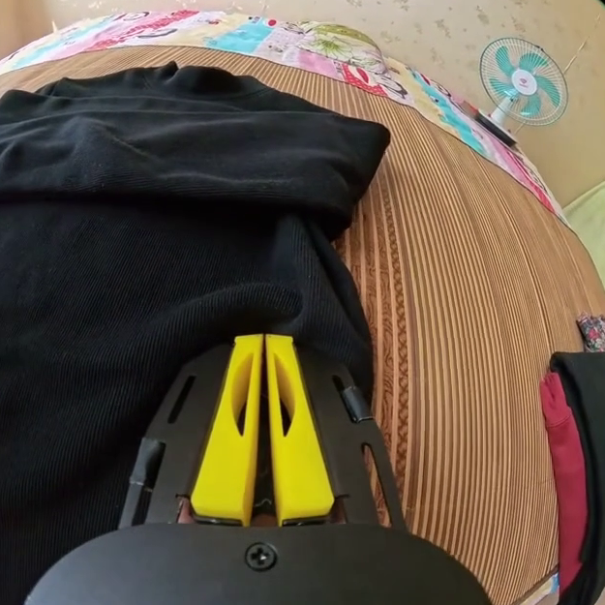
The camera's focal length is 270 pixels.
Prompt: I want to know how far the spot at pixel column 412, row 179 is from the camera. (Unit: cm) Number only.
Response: 38.9

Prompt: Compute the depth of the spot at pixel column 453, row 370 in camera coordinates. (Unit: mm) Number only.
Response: 235

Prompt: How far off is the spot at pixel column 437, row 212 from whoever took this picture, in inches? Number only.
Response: 14.3

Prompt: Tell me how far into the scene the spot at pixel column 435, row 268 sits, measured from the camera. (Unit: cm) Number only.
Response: 29.5

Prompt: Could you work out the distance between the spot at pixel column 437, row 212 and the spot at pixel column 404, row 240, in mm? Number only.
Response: 122

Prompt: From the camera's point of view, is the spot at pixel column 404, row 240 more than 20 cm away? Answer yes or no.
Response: Yes

